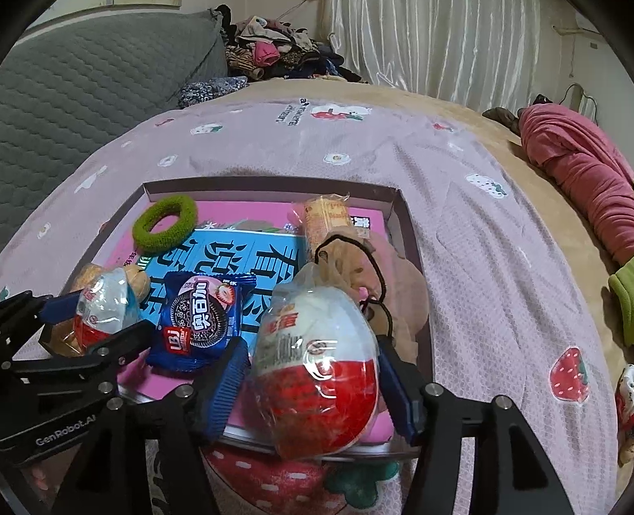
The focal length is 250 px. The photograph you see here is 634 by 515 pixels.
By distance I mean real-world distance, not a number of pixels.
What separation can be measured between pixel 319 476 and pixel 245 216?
230 millimetres

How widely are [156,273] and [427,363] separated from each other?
22.6cm

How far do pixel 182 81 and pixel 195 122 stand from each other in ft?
2.19

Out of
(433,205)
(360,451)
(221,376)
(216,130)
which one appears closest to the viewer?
(221,376)

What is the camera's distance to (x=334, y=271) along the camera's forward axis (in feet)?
0.43

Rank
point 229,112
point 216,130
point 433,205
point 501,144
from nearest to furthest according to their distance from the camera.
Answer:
point 433,205 < point 216,130 < point 229,112 < point 501,144

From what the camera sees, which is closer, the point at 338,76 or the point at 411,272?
the point at 411,272

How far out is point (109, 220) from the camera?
0.682ft

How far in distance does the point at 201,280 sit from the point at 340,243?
9.4cm

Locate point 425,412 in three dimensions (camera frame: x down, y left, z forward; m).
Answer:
(0.048, -0.035, 0.063)

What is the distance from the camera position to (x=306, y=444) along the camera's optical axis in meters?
0.07

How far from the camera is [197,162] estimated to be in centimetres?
32.4

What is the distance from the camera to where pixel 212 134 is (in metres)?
0.41

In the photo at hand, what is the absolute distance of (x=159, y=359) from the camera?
126mm

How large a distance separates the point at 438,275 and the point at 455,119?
0.83 meters

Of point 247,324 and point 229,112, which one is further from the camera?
point 229,112

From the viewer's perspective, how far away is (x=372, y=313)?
0.12 meters

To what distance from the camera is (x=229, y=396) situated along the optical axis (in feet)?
0.27

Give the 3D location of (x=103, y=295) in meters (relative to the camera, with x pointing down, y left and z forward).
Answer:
(0.021, 0.138, 0.118)

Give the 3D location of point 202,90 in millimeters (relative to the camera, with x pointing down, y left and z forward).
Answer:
(-726, 479, 822)

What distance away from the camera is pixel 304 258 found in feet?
0.69

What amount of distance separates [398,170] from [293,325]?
0.28 metres

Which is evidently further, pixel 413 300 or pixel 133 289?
pixel 133 289
